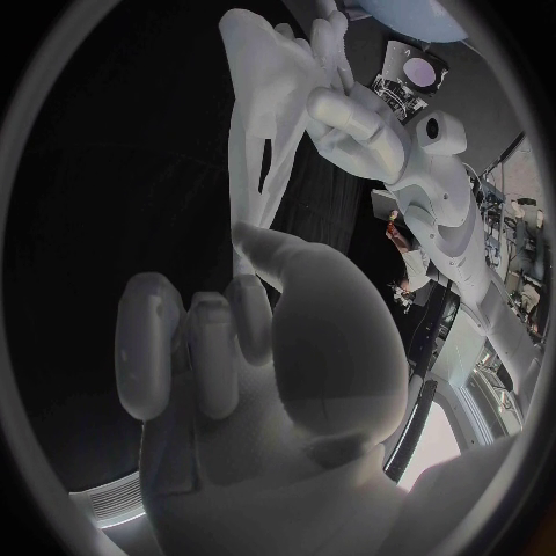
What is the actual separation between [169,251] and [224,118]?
0.38 metres

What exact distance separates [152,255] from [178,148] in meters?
0.25

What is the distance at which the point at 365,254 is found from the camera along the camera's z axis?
7.859 feet

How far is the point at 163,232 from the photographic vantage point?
372 mm

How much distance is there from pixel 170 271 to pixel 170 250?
5.4cm

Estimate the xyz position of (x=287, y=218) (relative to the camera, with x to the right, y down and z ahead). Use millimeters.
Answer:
(80, -265, 843)

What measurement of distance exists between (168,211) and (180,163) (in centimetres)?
11.3

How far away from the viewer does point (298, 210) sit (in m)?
0.90

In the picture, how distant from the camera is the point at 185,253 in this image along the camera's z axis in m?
0.45

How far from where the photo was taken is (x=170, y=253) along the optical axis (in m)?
0.41

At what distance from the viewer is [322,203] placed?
1.14 m

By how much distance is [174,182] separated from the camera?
35.2 centimetres

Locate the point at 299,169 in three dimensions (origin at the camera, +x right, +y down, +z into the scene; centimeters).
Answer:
(14.4, -48.1, 78.2)

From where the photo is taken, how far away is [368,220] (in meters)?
2.30

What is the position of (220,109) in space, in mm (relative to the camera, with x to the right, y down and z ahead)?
(-167, -426, 366)

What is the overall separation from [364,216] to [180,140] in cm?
278.3

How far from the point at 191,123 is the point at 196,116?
0.077 ft

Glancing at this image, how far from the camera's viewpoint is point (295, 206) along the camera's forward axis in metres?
0.87
